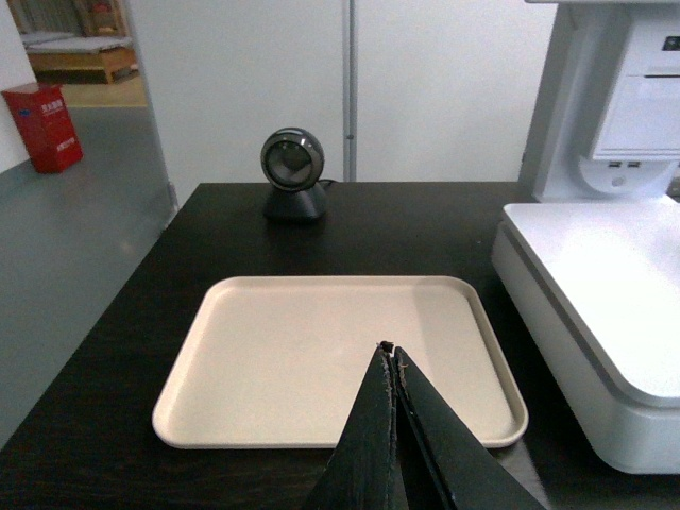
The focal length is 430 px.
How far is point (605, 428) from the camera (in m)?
0.29
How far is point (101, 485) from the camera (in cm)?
30.6
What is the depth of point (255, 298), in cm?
48.8
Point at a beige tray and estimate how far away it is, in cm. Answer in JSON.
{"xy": [268, 372], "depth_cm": 39.4}
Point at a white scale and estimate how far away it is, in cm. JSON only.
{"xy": [602, 186], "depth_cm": 54.9}
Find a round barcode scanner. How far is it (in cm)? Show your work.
Position in the image: (291, 156)
Edges: (290, 127), (295, 221)
Size in the image = √((295 − 290)² + (221 − 127)²) = 94 px
Real size ≈ 13.2 cm
Depth = focal length × real size / size in the image = 430 × 13.2 / 94 = 60.4 cm
